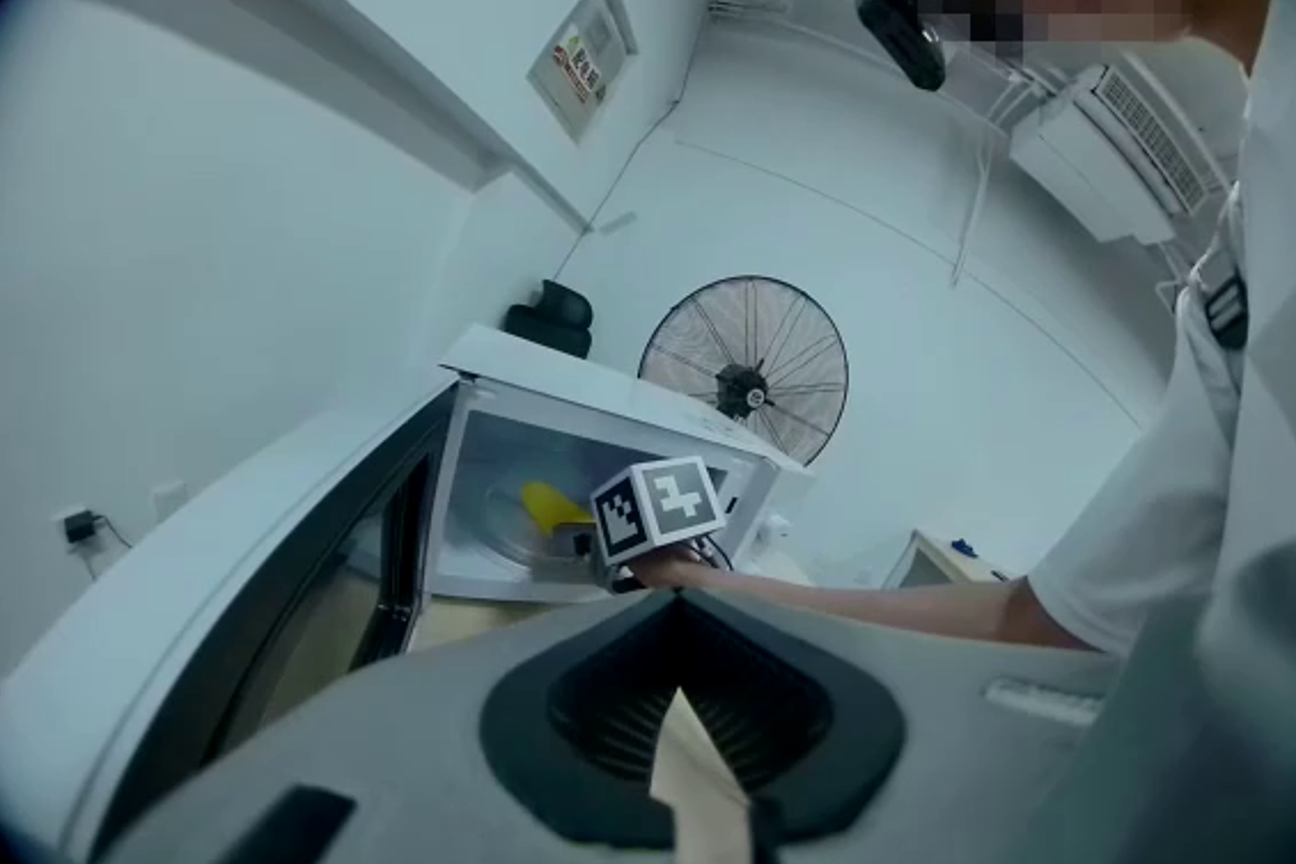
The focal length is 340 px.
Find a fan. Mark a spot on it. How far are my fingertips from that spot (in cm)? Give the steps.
Where the fingertips would meet: at (691, 579), depth ≈ 11.0 cm
Fan: at (755, 349), depth ≈ 115.0 cm
Ahead = object depth - fingertip depth = 115.0 - 11.0 = 104.0 cm
Right of the fingertips ≈ 29.2 cm
Down from the fingertips ≈ -29.9 cm
Total distance = √(ahead² + right² + down²) = √(104.0² + 29.2² + (-29.9)²) = 112.1 cm
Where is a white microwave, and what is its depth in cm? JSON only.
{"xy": [356, 528], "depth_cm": 10.2}
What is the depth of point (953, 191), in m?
1.34
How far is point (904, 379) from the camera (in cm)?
154.3
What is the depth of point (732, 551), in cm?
41.8
